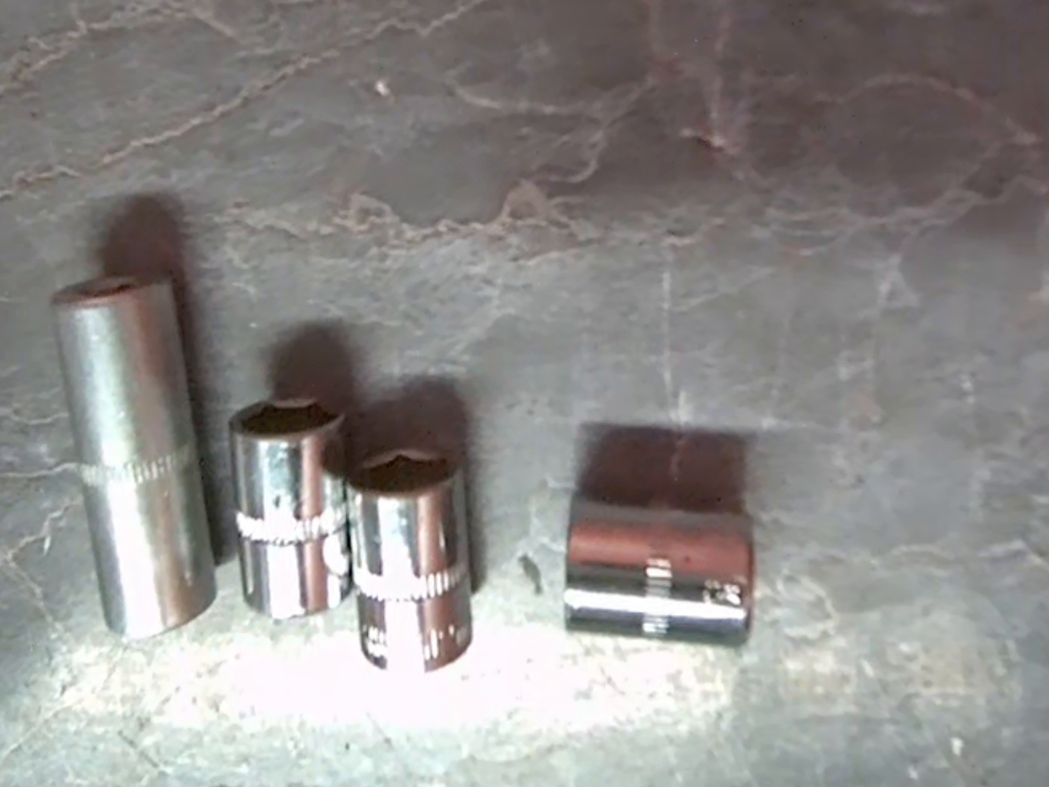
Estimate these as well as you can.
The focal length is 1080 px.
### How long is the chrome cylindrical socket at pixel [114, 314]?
Probably 4.9 centimeters.

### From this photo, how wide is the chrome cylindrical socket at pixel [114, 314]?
It's about 1.6 centimeters across.

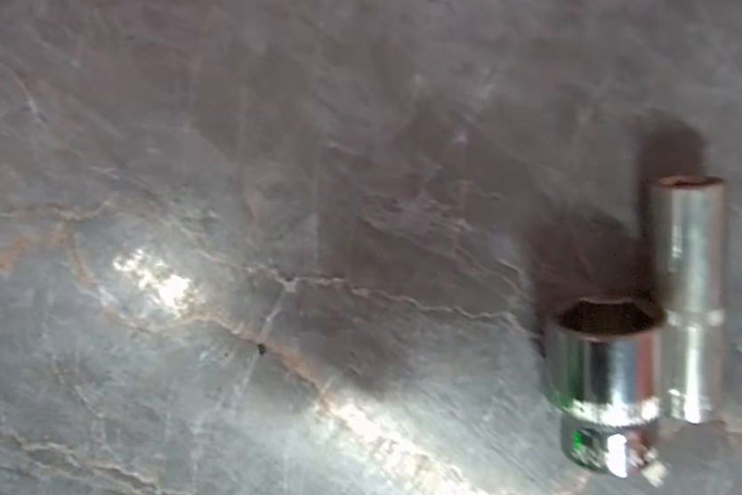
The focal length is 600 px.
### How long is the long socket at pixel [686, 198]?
Probably 5.0 centimeters.

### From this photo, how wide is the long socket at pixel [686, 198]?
It's about 1.4 centimeters across.

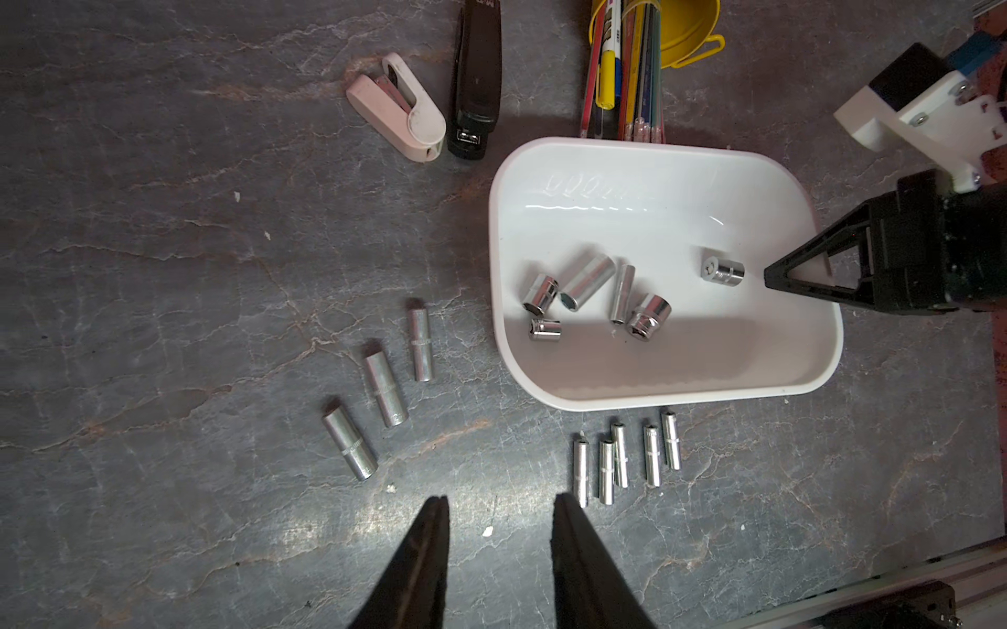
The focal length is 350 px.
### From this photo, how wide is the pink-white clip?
It's about 4.1 centimeters across.

